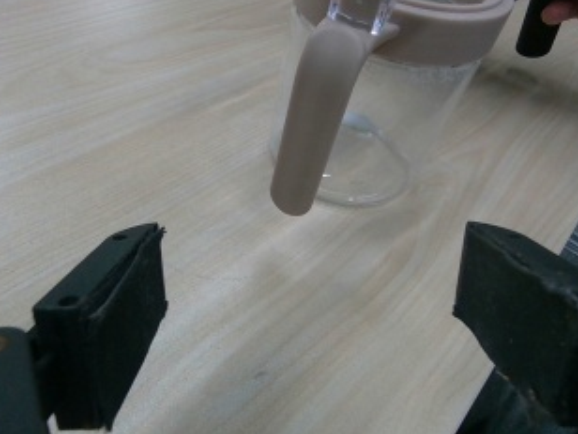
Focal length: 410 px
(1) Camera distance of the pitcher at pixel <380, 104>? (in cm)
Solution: 15.4 centimetres
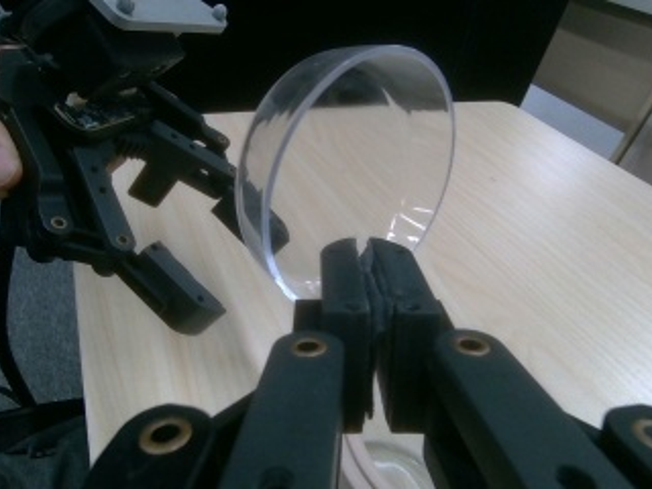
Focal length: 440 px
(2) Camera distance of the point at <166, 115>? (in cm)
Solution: 22.6 centimetres
